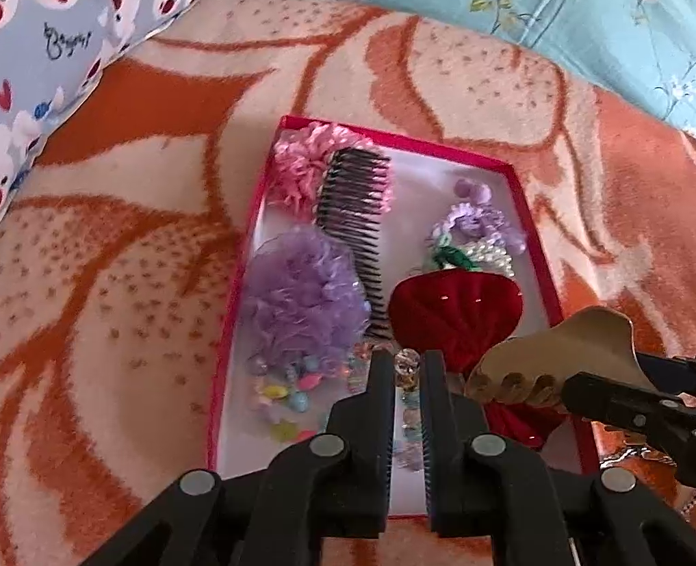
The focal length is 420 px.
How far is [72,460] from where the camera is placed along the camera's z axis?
6.72 inches

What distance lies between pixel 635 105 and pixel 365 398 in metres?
0.63

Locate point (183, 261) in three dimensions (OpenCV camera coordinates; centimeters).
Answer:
(-10.8, -1.2, 26.1)

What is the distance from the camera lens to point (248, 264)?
249mm

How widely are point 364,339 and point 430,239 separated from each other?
0.313 feet

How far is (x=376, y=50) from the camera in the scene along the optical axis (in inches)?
16.31

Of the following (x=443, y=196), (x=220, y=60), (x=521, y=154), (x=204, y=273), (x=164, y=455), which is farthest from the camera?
(x=521, y=154)

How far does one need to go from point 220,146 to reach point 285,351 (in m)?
0.20

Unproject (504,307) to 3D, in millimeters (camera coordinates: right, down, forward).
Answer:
(97, 16, 251)

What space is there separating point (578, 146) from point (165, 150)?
45.5cm

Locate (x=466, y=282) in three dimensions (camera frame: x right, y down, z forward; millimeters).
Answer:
(73, 0, 254)

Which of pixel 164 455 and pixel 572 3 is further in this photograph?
pixel 572 3

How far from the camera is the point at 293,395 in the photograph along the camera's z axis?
215mm

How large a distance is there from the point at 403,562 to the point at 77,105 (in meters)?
0.43

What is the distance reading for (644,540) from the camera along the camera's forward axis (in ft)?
0.15

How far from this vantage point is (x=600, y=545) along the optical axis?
54 mm

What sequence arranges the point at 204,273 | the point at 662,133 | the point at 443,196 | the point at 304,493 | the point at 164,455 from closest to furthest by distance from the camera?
the point at 304,493 < the point at 164,455 < the point at 204,273 < the point at 443,196 < the point at 662,133

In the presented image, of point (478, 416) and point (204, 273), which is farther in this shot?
point (204, 273)

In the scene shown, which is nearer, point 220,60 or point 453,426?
point 453,426

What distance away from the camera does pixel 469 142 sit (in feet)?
1.29

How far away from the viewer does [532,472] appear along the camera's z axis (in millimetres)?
68

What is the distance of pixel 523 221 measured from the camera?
324 millimetres

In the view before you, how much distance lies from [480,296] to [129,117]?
32.7cm
